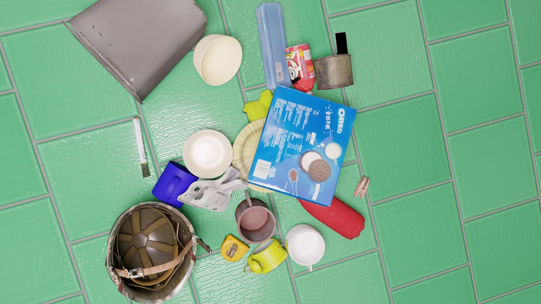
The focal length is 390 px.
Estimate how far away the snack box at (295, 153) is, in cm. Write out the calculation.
Edges: (318, 97), (288, 195)
Actual size: about 23.7 cm
Apparent size = sqrt((318 - 288)^2 + (195 - 97)^2) = 102 px
Depth = focal length * actual size / apparent size = 390 * 23.7 / 102 = 90.6 cm
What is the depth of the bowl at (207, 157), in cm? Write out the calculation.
Edges: (182, 153), (233, 153)
Actual size: about 12.0 cm
Apparent size = 233 - 182 = 51 px
Depth = focal length * actual size / apparent size = 390 * 12.0 / 51 = 91.8 cm
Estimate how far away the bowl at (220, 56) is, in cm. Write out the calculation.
Edges: (217, 34), (217, 85)
Actual size: about 12.0 cm
Apparent size = 85 - 34 = 51 px
Depth = focal length * actual size / apparent size = 390 * 12.0 / 51 = 91.8 cm
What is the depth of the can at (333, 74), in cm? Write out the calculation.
Edges: (315, 75), (352, 69)
Actual size: about 9.0 cm
Apparent size = sqrt((352 - 315)^2 + (75 - 69)^2) = 37 px
Depth = focal length * actual size / apparent size = 390 * 9.0 / 37 = 94.9 cm
